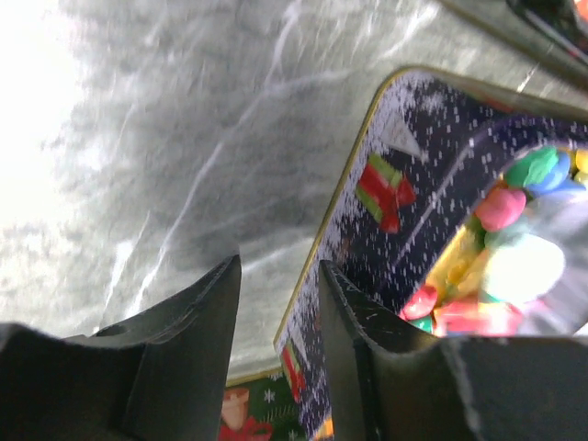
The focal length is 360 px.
The range offset of the spot at pixel column 98, row 262 beyond the spot at pixel column 445, row 191 is 31 millimeters.
From where the picture was taken, the spot at pixel column 424, row 123 is about 108 millimeters away.
Measured from the camera, the spot at pixel column 73, row 151 is 103 millimeters away.
In camera coordinates, the spot at pixel column 91, row 200 has a depth of 115 millimeters.
Measured from the camera, the spot at pixel column 324, row 73 is 115 millimeters away.
Measured from the camera, the spot at pixel column 124, row 103 is 100 millimeters away.
The distance from the spot at pixel column 445, row 191 to the spot at pixel column 124, row 103 is 93 millimeters.
